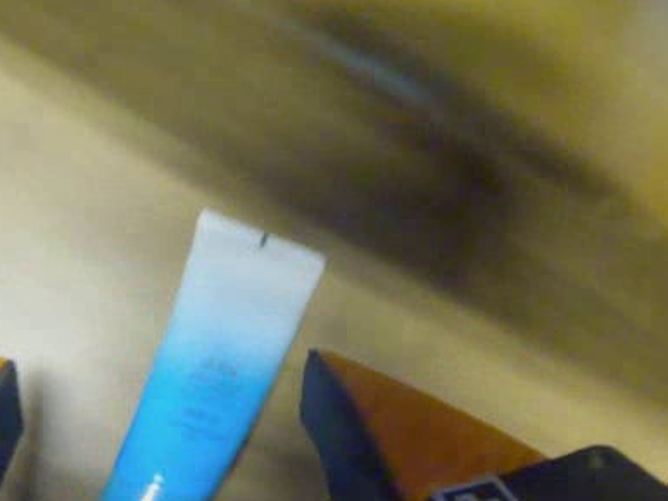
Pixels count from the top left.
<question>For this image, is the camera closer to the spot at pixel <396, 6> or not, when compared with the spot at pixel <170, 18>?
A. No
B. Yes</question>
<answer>B</answer>
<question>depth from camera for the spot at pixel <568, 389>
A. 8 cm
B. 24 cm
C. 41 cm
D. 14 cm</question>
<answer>B</answer>
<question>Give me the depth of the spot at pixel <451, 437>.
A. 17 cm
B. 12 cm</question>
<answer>B</answer>
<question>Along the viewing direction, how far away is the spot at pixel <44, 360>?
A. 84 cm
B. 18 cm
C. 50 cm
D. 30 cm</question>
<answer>B</answer>
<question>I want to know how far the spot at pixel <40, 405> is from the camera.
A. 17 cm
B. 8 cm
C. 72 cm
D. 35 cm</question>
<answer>A</answer>
